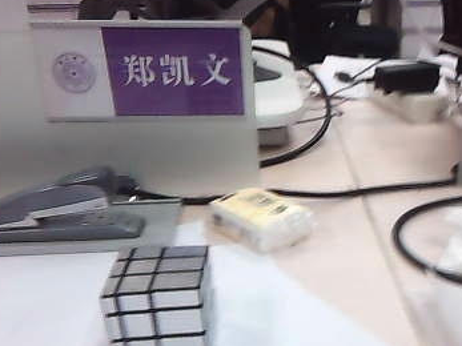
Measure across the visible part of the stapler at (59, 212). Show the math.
Real span ≈ 5.2 cm
Edges: (58, 179), (61, 240)
Span in the image = √((61 − 58)² + (240 − 179)²) = 61 px
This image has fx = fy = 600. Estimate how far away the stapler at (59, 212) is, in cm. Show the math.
Depth = focal length × real span / span in the image = 600 × 5.2 / 61 = 51.1 cm
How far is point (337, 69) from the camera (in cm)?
109.3
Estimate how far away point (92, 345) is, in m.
0.397
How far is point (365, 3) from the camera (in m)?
3.424
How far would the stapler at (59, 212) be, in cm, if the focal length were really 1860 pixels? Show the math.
Depth = focal length × real span / span in the image = 1860 × 5.2 / 61 = 158.6 cm
